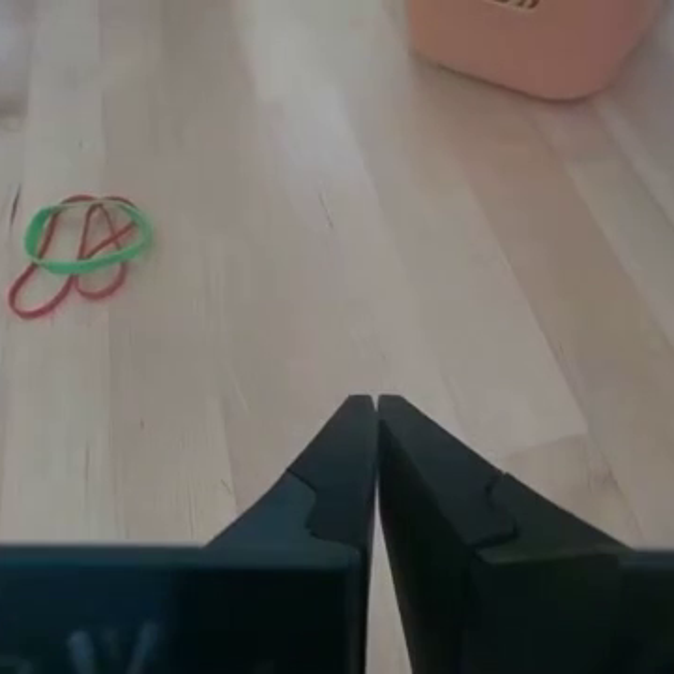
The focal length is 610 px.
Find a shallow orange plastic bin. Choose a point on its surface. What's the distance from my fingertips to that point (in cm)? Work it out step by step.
Where the fingertips would meet: pixel (374, 438), depth ~ 10.9 cm
Shallow orange plastic bin: pixel (549, 47), depth ~ 30.4 cm
Forward = object depth - fingertip depth = 30.4 - 10.9 = 19.5 cm
Right of the fingertips ~ 10.7 cm
Down from the fingertips ~ -16.3 cm
Distance = sqrt(forward**2 + right**2 + down**2) = sqrt(19.5**2 + 10.7**2 + (-16.3)**2) = 27.6 cm
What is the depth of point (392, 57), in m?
0.369
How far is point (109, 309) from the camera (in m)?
0.289
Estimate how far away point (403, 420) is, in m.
0.096
